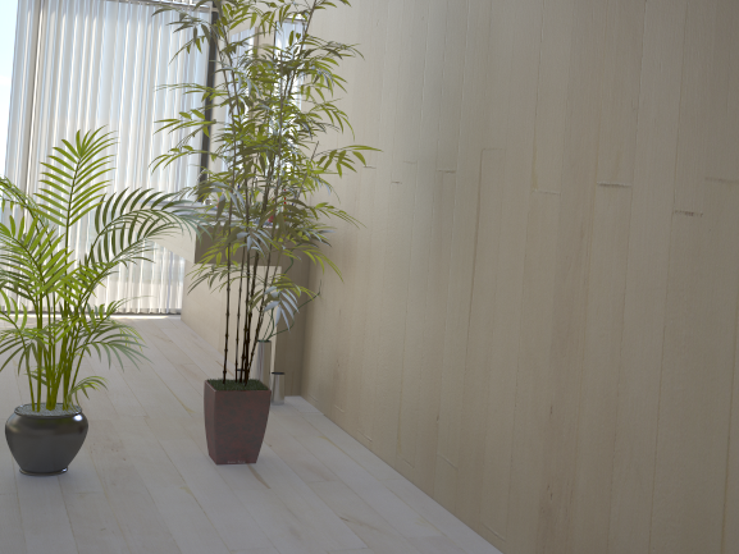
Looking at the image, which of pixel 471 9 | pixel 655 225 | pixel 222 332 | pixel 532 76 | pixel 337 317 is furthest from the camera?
pixel 222 332

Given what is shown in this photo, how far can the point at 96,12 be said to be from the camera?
7333 millimetres

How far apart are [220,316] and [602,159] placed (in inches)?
154

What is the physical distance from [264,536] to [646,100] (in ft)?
5.52

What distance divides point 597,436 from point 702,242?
651 millimetres

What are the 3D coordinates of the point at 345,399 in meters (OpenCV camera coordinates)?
(-0.09, 0.50, 4.78)

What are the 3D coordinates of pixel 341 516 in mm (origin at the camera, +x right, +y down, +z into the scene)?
(-81, 736, 3632)

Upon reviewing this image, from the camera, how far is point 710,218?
95.7 inches

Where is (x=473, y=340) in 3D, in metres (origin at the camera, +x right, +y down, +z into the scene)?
(0.33, 0.20, 3.60)

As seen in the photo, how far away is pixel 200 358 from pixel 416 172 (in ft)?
8.25

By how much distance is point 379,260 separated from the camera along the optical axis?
175 inches

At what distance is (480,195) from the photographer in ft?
11.7

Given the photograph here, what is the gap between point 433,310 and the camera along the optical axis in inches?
154

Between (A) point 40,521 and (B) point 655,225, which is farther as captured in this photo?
(A) point 40,521

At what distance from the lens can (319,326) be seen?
17.0ft

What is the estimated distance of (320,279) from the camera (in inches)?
202

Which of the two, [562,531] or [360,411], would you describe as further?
[360,411]

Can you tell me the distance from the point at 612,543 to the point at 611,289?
61 centimetres

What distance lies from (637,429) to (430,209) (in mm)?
1465

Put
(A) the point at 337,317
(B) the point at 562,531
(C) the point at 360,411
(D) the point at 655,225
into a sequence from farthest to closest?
(A) the point at 337,317
(C) the point at 360,411
(B) the point at 562,531
(D) the point at 655,225

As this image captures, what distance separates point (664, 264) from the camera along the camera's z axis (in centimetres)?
260

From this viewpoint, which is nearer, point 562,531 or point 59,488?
point 562,531

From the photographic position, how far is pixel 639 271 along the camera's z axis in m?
2.70
